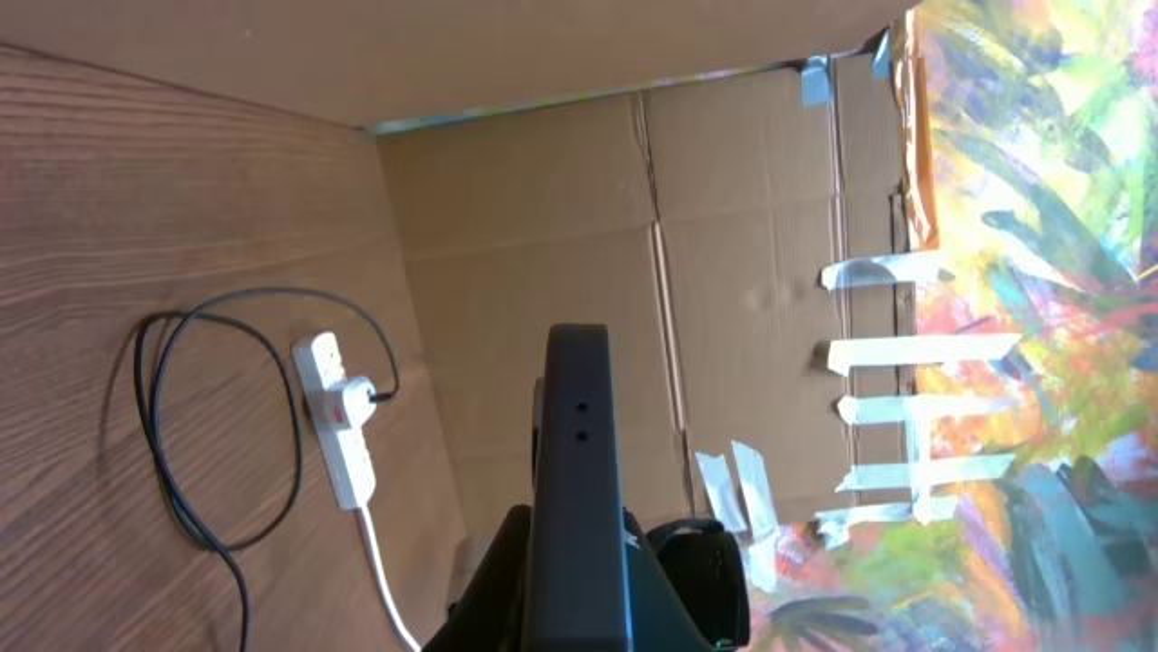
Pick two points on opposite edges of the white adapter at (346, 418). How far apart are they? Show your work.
True size ≈ 20.6 cm
Edge pixels: (323, 333), (368, 499)
Size in the image = √((368 - 323)² + (499 - 333)²) = 172 px
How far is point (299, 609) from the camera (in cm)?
57.4
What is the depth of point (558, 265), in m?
1.00
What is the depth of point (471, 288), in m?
1.02
